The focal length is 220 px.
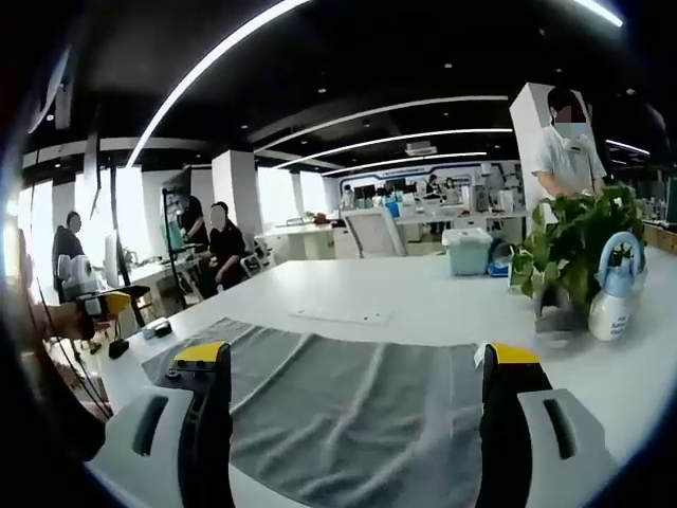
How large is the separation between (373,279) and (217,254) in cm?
197.2

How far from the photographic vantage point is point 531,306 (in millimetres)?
410

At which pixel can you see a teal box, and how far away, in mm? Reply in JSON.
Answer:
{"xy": [465, 252], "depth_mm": 688}

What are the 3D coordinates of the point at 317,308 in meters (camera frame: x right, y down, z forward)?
(-0.098, 0.186, 0.635)

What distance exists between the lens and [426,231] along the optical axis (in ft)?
16.878

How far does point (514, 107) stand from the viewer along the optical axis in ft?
7.802

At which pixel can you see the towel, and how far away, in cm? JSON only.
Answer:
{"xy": [349, 402], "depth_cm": 27.4}

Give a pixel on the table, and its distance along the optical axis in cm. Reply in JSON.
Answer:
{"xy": [423, 286], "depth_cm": 68.6}

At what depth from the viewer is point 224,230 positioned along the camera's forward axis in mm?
2130

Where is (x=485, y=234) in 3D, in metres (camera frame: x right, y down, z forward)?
(0.486, -0.039, 0.711)

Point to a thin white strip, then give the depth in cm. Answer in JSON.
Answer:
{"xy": [339, 314], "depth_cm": 58.0}

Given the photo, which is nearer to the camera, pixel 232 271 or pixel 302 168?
pixel 232 271

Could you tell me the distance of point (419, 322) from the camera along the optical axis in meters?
0.482

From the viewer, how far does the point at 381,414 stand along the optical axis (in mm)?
244

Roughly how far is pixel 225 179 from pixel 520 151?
542.1 cm

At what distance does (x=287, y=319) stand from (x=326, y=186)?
5.780 meters

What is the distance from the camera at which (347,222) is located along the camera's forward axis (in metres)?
1.494

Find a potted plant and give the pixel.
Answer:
[577, 249]

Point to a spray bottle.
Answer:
[614, 291]

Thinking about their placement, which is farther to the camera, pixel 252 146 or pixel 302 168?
pixel 302 168

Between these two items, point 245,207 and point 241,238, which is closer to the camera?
point 241,238

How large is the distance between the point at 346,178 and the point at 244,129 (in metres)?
3.145

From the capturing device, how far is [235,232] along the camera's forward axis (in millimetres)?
2211
